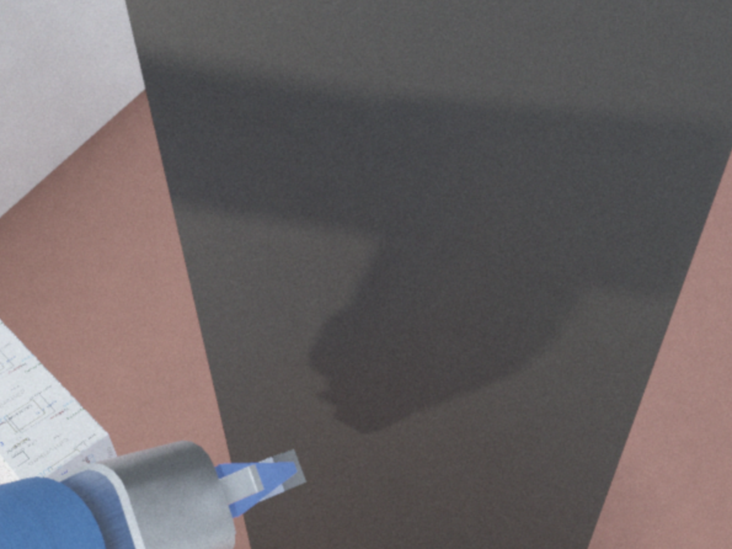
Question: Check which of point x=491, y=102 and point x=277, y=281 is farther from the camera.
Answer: point x=277, y=281

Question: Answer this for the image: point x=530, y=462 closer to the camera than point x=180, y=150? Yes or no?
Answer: No.

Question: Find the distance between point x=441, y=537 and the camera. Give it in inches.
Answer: 24.4

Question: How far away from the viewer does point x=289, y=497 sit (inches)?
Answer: 24.1

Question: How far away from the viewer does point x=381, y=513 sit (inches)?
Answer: 24.0

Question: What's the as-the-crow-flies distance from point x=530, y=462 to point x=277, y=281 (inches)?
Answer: 8.8

